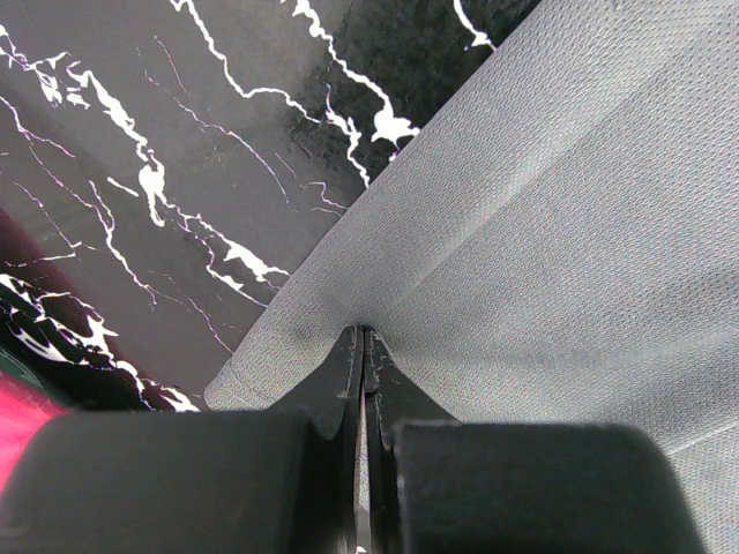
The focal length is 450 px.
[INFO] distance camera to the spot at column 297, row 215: 13.7cm
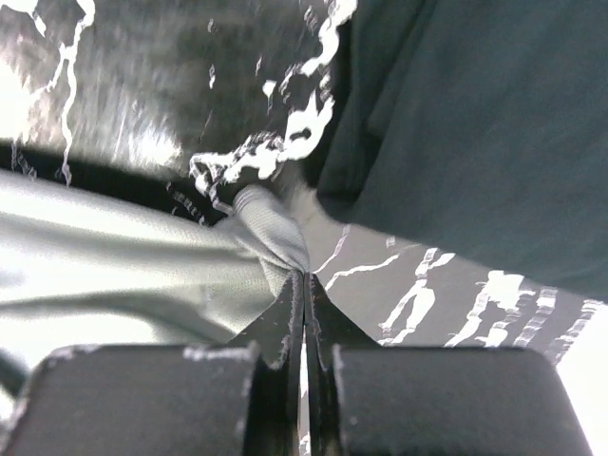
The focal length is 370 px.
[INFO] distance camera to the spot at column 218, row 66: 14.1cm
